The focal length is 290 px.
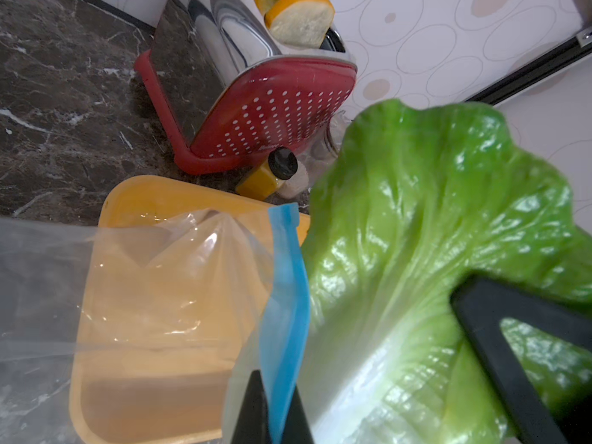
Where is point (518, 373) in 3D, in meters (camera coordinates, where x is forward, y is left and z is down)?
(0.108, -0.076, 0.049)

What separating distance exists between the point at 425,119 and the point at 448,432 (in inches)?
4.31

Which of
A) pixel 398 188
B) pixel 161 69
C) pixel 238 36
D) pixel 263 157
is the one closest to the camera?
pixel 398 188

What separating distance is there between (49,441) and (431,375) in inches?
13.50

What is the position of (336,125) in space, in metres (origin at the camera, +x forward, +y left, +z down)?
(0.417, -0.055, -0.129)

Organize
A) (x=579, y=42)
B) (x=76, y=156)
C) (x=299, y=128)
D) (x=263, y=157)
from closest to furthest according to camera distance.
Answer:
(x=76, y=156)
(x=299, y=128)
(x=263, y=157)
(x=579, y=42)

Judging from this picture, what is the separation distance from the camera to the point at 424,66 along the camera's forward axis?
62.8 centimetres

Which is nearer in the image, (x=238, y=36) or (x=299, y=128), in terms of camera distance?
(x=238, y=36)

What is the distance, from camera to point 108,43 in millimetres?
390

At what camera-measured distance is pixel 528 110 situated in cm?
65.8

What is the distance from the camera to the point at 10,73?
0.30m

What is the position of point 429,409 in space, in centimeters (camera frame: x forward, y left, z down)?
(11.3, -4.9, 6.6)

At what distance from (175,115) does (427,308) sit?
373 mm

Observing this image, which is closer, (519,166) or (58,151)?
(519,166)

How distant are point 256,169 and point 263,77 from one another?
0.429 ft

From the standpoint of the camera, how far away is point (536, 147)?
25.02 inches

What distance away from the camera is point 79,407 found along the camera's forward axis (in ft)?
0.77

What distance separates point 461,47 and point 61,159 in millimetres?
703

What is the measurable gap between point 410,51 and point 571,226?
58.3 cm

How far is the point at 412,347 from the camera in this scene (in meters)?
0.11

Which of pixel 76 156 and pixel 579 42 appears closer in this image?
pixel 76 156

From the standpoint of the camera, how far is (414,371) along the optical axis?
0.368 ft

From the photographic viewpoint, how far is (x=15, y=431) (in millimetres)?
235
